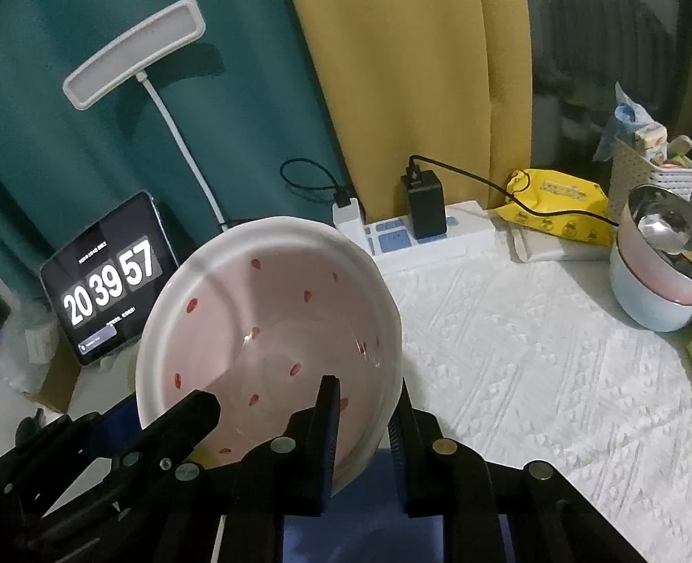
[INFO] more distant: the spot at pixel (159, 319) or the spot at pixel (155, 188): the spot at pixel (155, 188)
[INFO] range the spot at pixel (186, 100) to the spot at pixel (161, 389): 29.4 cm
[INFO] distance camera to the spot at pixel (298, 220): 13.2 cm
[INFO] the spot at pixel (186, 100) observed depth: 26.8 cm
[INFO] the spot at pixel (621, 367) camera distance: 19.3 cm
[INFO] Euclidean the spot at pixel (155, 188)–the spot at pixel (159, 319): 31.7 cm
